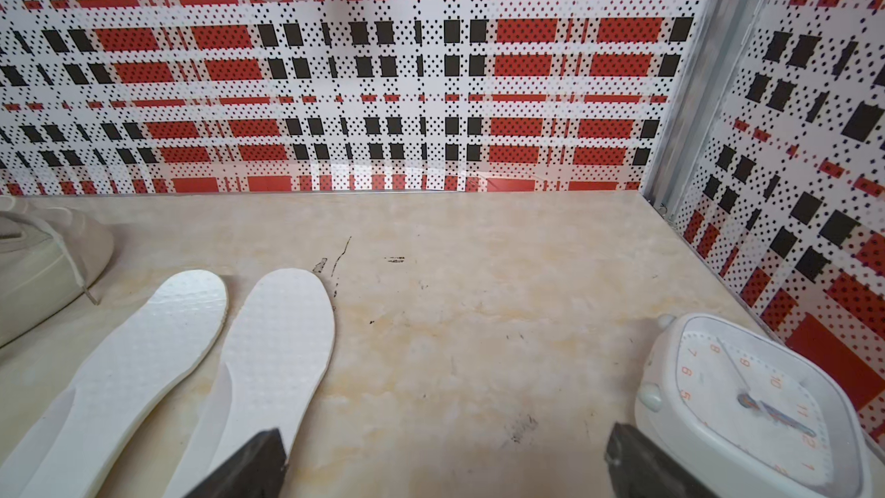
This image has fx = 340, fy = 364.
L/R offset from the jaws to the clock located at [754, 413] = 15 centimeters right
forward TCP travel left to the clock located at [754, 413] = 6 centimeters
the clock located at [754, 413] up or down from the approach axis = down
